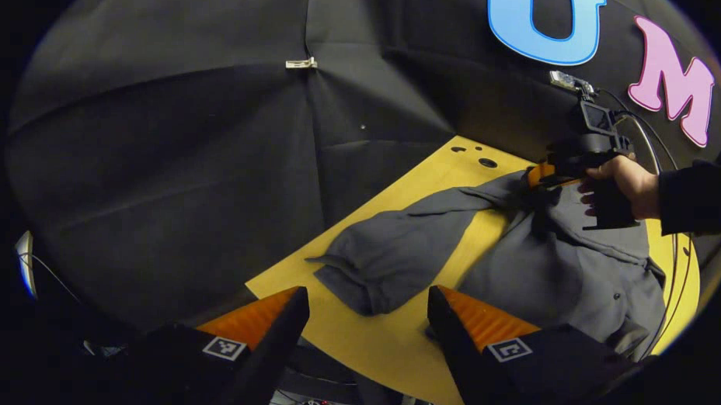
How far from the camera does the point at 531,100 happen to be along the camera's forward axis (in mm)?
492

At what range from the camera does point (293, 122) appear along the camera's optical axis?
0.643m

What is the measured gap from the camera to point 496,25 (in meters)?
0.389

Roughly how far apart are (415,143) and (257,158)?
0.504 metres

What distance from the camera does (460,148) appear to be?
68.5 cm

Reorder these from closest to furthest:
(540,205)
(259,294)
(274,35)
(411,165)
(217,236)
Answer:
1. (259,294)
2. (540,205)
3. (274,35)
4. (217,236)
5. (411,165)

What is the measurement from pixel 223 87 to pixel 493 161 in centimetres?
73.4

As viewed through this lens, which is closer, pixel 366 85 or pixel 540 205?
pixel 540 205

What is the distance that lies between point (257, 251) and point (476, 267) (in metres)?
0.676

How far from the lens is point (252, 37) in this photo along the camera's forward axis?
0.425m

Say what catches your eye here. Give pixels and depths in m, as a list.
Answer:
- wooden table [378, 346]: 0.241 m

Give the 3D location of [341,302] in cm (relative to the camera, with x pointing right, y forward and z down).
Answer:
(-2.5, 29.3, 14.5)

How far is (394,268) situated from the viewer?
0.317 metres

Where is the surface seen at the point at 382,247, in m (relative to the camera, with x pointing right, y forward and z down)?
(0.030, 0.342, 0.073)

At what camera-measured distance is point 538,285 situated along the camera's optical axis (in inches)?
10.53

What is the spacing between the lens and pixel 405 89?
692 millimetres

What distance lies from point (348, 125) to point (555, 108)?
0.622m

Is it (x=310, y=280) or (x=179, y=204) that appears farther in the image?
(x=179, y=204)
